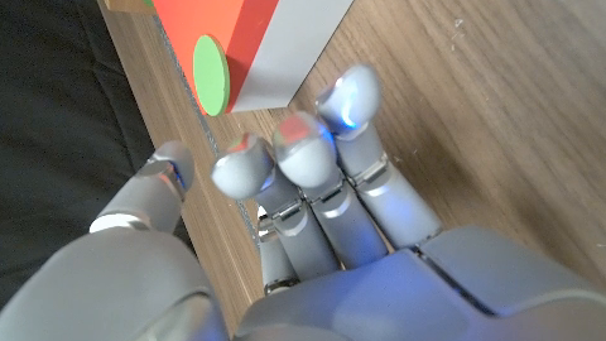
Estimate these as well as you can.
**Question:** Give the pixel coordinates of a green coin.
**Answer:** (213, 75)

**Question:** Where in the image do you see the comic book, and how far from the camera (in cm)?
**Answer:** I'd need a view that shows the comic book, and this one doesn't.

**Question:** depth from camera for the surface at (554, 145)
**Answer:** Its depth is about 13.6 centimeters.

